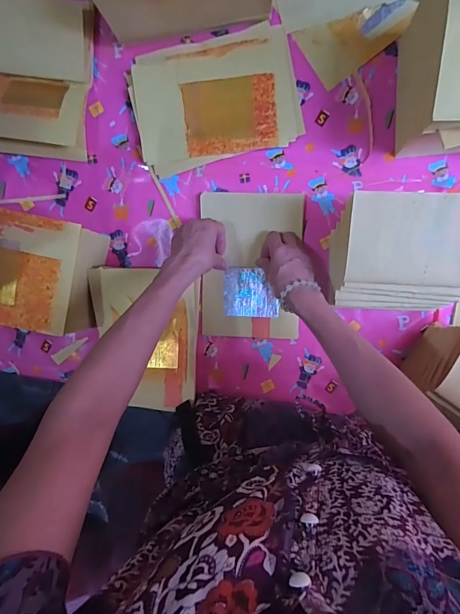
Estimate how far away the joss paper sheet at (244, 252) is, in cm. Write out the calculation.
Edge pixels: (253, 193), (253, 338)
Real size ≈ 23.8 cm
Size in pixels = 338 − 193 = 145 px
Focal length ≈ 350 px
Depth = focal length × real size / size in pixels = 350 × 23.8 / 145 = 57.4 cm
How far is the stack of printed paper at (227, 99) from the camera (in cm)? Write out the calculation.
Edge pixels: (135, 122), (295, 80)
Real size ≈ 25.4 cm
Size in pixels = √((295 − 135)² + (122 − 80)²) = 165 px
Depth = focal length × real size / size in pixels = 350 × 25.4 / 165 = 53.9 cm
